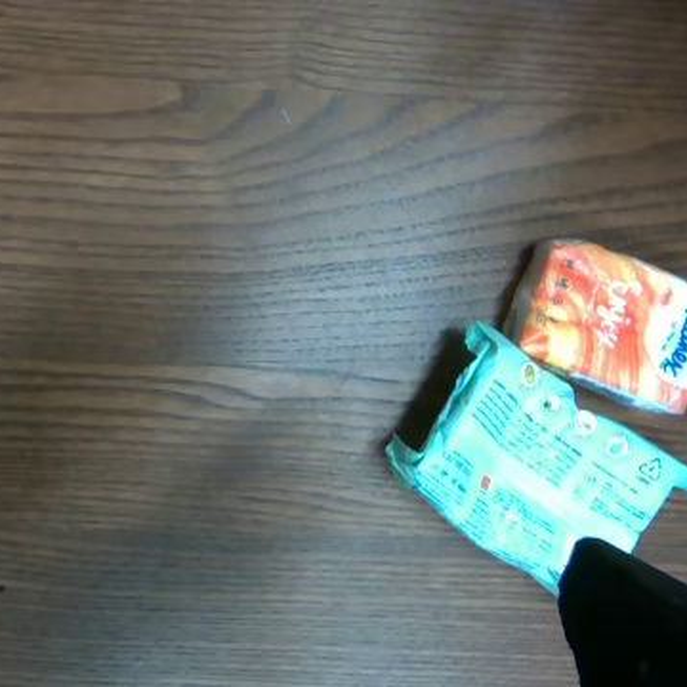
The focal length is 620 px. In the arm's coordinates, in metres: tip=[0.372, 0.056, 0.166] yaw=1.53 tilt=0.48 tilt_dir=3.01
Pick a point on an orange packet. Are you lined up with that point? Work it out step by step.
Orange packet: at (611, 317)
Spot straight below the gripper: (242, 432)
Error right in the picture ≈ 0.149 m
Error up in the picture ≈ 0.050 m
Picture right, in the arm's axes = (cos(yaw), sin(yaw)) = (cos(1.53), sin(1.53)) = (0.041, 0.999)
Picture up, in the arm's axes = (-sin(yaw), cos(yaw)) = (-0.999, 0.041)
Move = error right · picture right + error up · picture up = 0.149 · (0.041, 0.999) + 0.050 · (-0.999, 0.041) = (-0.044, 0.151) m
New position = tip + move = (0.372, 0.056) + (-0.044, 0.151) = (0.328, 0.207) m
Distance to move = √((-0.044)² + 0.151²) = 0.157 m
Lined up (within 0.02 m)? 0.157 ≥ 0.02, so no
